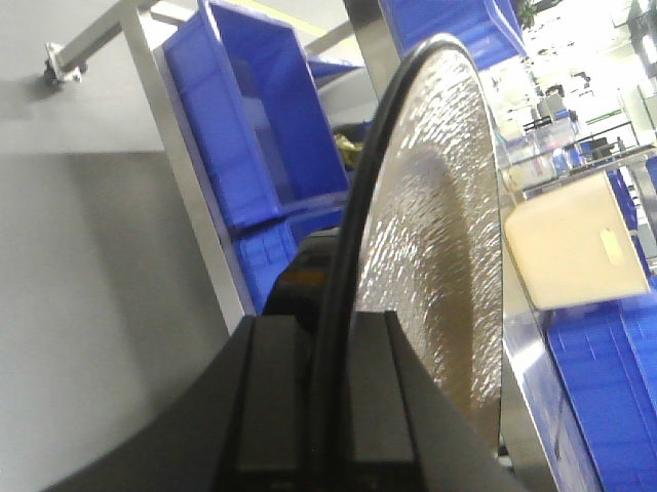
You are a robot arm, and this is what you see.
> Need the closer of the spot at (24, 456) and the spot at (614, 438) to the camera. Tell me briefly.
The spot at (24, 456) is closer.
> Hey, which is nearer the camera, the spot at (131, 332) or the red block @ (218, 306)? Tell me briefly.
I can't tell, because I don't see any red block.
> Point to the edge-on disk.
(441, 227)
